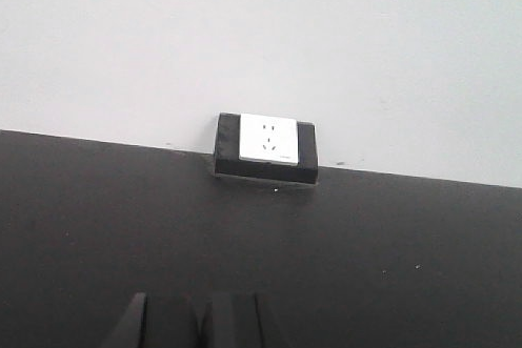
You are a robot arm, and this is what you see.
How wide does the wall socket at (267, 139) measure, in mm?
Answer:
About 86 millimeters.
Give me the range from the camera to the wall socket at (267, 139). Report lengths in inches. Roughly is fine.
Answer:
About 30 inches.
